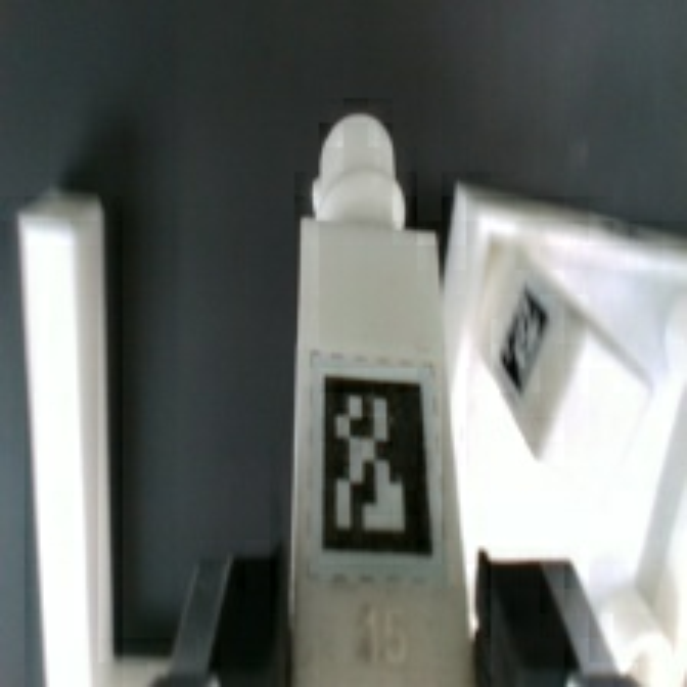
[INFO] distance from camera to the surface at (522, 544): 11.2 inches
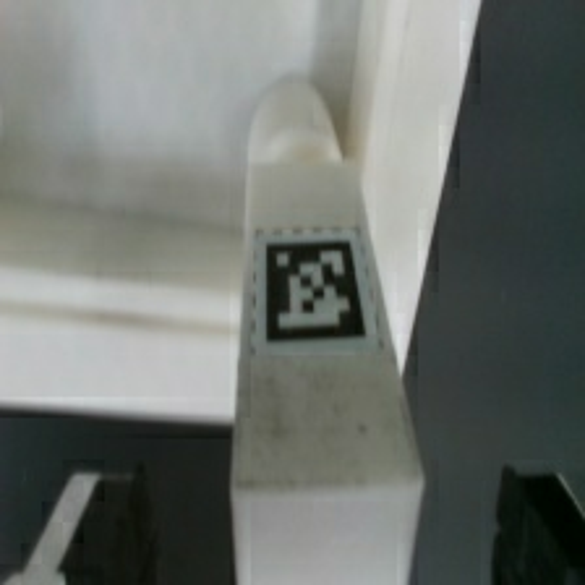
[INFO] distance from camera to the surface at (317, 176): 4.4 inches
